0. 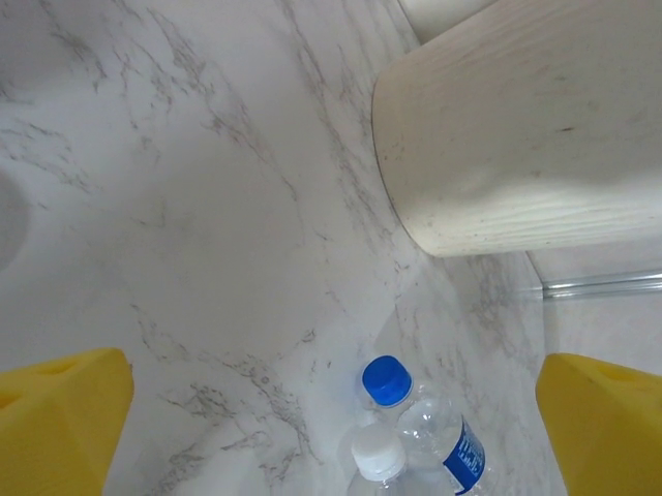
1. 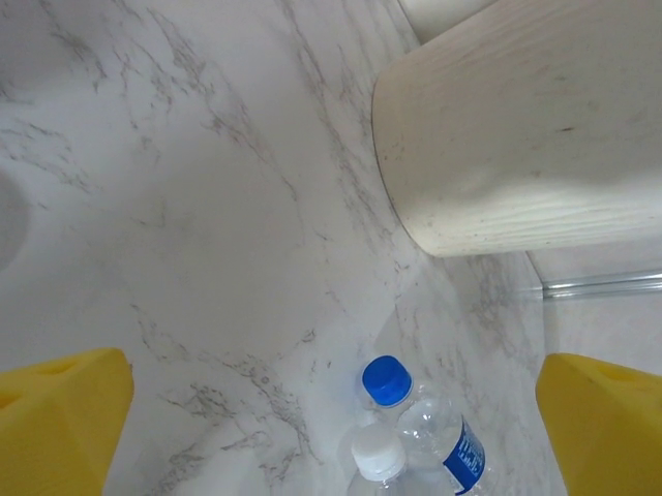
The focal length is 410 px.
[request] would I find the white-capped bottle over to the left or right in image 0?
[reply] Right.
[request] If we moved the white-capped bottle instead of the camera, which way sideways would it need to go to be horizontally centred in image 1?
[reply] Left.
